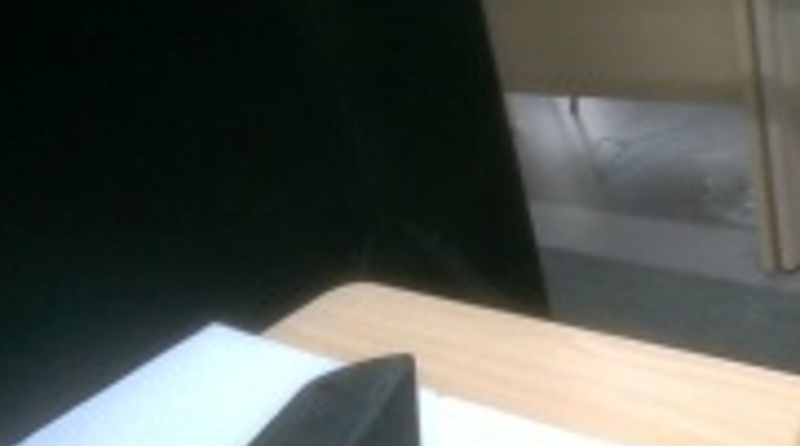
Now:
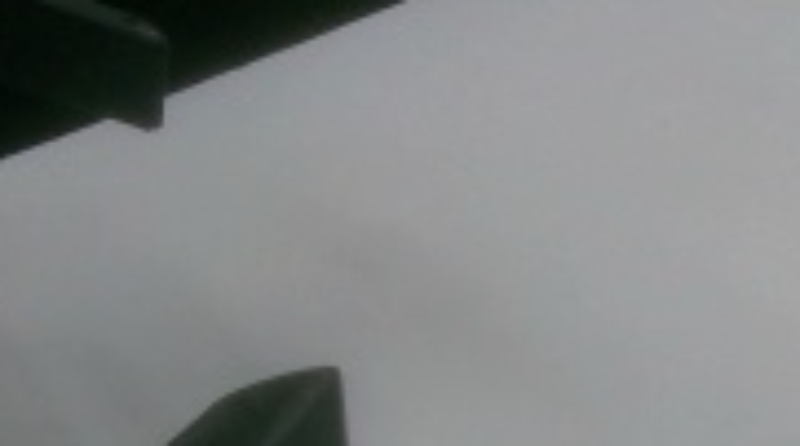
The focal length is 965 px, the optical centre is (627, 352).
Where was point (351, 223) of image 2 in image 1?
out of view
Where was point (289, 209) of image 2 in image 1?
out of view
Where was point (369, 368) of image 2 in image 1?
out of view
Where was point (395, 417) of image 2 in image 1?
out of view
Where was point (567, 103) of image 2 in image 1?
out of view
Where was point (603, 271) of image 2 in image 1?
out of view
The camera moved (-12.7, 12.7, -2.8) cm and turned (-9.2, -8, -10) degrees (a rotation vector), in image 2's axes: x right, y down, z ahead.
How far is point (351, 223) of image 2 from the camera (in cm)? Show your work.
In image 1: out of view, so can't triangulate
Depth ≈ 36.7 cm
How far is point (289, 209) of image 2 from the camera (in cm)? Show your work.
In image 1: out of view, so can't triangulate
Depth ≈ 38.0 cm
